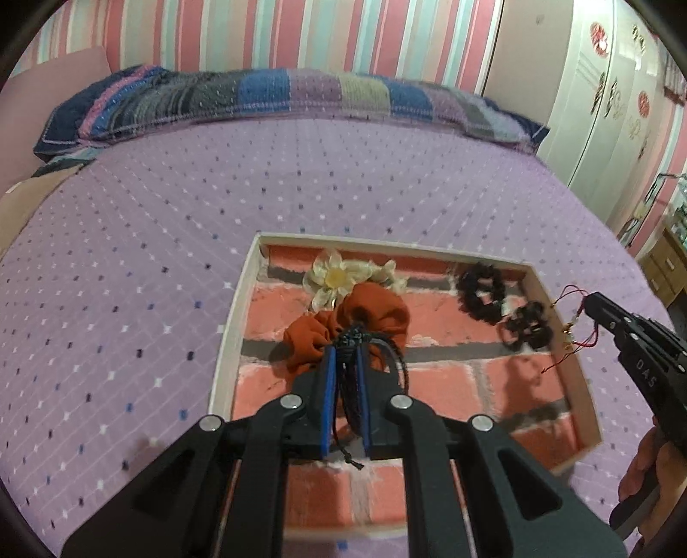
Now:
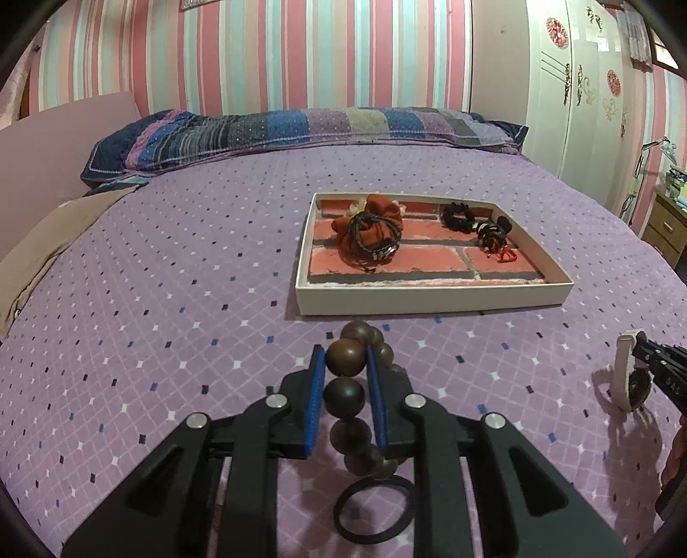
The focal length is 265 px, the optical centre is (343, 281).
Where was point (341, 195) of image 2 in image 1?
[303, 240]
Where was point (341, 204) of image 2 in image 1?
[301, 254]
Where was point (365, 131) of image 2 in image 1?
[360, 103]
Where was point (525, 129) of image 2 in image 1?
[546, 130]
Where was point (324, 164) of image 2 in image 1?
[298, 148]
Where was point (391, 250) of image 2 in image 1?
hidden
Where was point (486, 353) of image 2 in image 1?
out of view
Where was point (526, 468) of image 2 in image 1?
on the gripper
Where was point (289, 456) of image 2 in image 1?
on the gripper
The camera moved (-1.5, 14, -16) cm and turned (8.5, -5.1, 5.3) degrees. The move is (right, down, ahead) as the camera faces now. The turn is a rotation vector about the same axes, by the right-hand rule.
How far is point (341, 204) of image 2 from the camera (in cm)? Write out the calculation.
Match in image 1: (301, 254)
Lens distortion: small
Without the rotation = (301, 254) rotated by (-8.5, 5.1, -5.3) degrees = (325, 296)
Disparity in y = 296 - 204 = 92 px
Pixels from centre = 296 - 281 = 15 px
Depth = (focal length * move down - pixels from centre * move ahead) / disparity = (265 * 14 - 15 * (-16)) / 92 = (3710 - (-240)) / 92 = 3950 / 92 = 42.9 cm
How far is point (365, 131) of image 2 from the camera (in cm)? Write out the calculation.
Match in image 1: (360, 103)
Lens distortion: too large to triangulate
Depth by eye ≈ 93.1 cm
